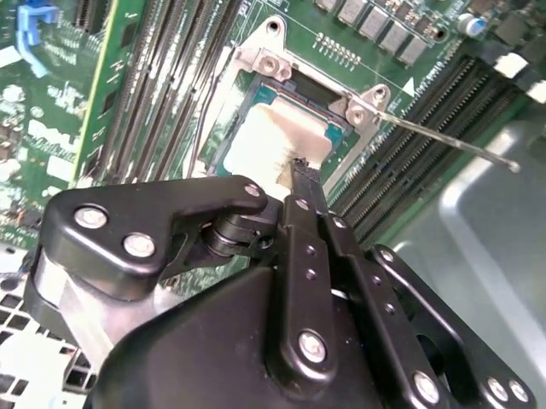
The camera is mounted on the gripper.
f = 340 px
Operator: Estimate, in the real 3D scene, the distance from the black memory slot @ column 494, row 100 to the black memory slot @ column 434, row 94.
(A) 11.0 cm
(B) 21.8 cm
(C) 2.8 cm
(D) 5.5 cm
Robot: C
